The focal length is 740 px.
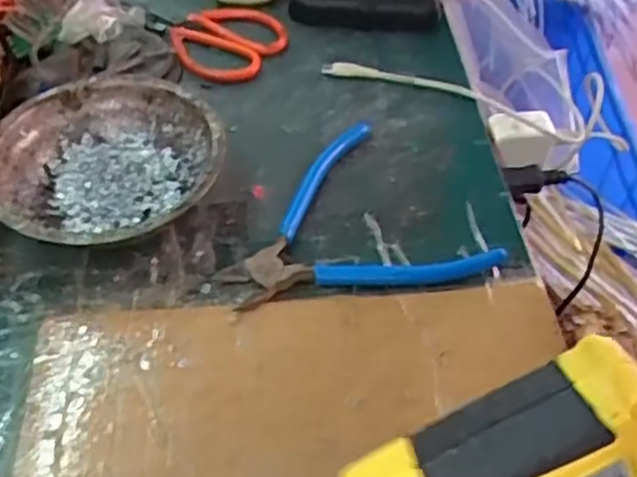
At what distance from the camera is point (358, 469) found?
0.187m

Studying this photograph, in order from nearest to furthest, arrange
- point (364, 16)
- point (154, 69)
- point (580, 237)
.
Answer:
point (154, 69), point (364, 16), point (580, 237)

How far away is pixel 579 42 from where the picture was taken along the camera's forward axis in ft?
4.573

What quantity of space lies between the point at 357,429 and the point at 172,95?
224 millimetres

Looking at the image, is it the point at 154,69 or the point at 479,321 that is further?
the point at 154,69

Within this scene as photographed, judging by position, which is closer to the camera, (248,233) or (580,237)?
(248,233)

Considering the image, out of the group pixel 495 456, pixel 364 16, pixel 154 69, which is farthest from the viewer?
pixel 364 16

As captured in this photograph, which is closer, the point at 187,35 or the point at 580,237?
the point at 187,35

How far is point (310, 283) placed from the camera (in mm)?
390

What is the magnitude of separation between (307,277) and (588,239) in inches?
29.16

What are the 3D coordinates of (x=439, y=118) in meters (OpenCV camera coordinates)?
(0.079, -0.079, 0.487)

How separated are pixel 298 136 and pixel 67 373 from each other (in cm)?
20.9

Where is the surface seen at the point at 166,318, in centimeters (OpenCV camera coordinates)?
(-7.7, 4.1, 37.8)

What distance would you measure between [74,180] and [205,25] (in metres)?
0.168

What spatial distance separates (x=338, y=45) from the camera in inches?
21.22

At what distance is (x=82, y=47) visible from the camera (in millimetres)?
500

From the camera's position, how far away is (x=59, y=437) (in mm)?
330

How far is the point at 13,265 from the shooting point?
1.335ft

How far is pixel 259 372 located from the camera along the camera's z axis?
357 millimetres

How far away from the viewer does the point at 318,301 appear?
1.260 ft

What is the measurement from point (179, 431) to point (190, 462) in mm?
17

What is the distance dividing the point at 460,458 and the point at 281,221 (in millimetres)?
261

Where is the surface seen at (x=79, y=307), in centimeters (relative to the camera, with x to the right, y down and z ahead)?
(-12.3, 3.6, 38.2)
